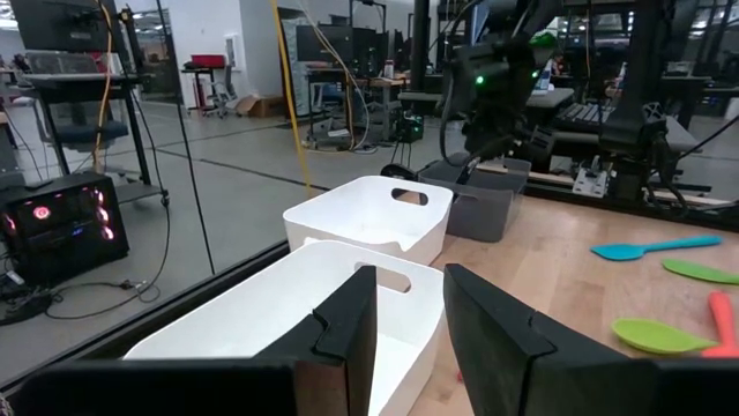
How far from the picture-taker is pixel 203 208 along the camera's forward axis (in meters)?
2.90

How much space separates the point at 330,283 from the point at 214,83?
6.48m

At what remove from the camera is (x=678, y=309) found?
391 mm

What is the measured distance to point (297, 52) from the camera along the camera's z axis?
179.30 inches

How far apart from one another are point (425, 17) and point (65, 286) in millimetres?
2136

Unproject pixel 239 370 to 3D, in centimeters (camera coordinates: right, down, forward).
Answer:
(-1.3, 1.5, 3.6)

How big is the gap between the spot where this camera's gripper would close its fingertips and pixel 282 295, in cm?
22.6

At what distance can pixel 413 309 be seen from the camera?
31.7cm

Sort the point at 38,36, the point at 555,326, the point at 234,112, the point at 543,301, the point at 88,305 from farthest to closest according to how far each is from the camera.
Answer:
the point at 234,112
the point at 38,36
the point at 88,305
the point at 543,301
the point at 555,326

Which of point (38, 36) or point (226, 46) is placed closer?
point (38, 36)

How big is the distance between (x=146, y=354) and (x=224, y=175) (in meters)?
3.77

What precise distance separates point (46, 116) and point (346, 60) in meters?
2.98

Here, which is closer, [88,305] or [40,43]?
[88,305]

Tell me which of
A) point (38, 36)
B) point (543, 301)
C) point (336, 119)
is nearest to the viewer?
point (543, 301)

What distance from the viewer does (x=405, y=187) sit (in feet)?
1.72

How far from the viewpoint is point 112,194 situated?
215.1cm

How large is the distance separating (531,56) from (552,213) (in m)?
0.29

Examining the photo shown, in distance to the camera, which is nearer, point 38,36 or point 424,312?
point 424,312

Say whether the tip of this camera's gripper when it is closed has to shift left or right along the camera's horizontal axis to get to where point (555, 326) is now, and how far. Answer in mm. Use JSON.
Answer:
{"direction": "right", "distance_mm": 23}

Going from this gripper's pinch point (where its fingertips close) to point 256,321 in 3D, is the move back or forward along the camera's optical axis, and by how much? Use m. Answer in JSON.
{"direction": "forward", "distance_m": 0.184}

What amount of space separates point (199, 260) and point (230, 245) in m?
0.22

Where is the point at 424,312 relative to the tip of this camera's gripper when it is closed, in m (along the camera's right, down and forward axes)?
(0.033, 0.065, 0.202)

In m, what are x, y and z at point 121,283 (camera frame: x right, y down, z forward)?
(-1.302, 0.374, 1.922)

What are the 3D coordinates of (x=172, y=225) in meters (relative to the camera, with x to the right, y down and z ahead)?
(-1.401, 0.100, 2.604)

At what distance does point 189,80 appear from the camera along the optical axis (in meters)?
5.92

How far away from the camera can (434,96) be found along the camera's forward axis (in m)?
1.17

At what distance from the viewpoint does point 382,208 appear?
542 mm
